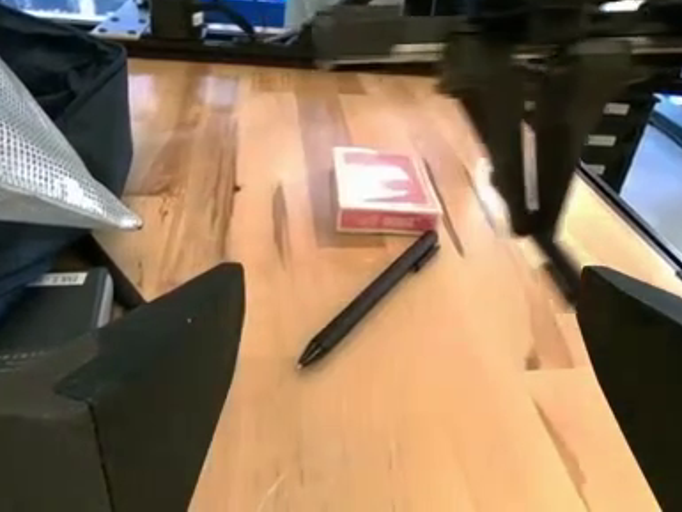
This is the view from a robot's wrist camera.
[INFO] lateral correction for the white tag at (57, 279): Left
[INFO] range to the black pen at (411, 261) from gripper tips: 9.1 inches
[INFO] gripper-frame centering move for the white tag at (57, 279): Left: 5.9 inches and down: 2.8 inches
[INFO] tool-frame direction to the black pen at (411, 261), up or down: Down
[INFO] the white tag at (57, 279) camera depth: 10.4 inches
